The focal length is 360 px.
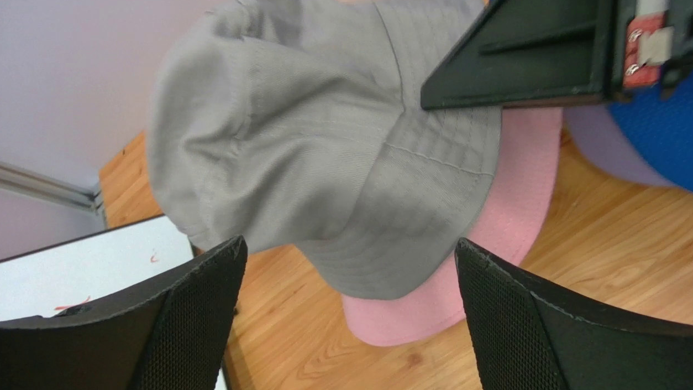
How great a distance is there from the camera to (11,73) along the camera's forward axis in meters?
0.519

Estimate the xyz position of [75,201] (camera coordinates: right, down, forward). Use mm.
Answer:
(-524, 12, 694)

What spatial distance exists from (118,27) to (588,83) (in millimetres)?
631

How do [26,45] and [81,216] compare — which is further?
[81,216]

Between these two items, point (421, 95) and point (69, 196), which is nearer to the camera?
point (421, 95)

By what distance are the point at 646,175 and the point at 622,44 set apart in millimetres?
212

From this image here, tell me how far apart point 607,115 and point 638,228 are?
13.0 cm

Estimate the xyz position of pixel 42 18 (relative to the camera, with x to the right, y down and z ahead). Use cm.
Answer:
(-41.1, -23.8, 49.0)

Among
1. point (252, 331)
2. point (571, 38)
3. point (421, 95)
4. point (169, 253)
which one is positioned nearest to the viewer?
point (571, 38)

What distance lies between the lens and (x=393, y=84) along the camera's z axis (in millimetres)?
193

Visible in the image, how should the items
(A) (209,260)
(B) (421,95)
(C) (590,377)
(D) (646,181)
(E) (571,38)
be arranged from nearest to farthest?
(C) (590,377) < (A) (209,260) < (E) (571,38) < (B) (421,95) < (D) (646,181)

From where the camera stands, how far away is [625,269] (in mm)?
304

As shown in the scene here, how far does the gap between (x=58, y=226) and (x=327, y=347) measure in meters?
0.566

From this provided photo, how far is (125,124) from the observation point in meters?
0.655

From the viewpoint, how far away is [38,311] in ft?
1.396

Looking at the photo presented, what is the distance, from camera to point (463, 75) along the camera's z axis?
16.9 cm

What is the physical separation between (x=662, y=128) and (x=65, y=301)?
23.99 inches

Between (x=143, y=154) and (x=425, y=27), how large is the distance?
0.618m

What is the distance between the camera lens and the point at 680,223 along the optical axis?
0.299 m

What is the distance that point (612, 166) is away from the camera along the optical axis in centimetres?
27.6

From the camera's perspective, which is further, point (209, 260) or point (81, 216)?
point (81, 216)

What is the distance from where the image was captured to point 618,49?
4.55 inches

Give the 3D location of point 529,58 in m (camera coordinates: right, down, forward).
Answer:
(0.076, -0.057, 0.148)
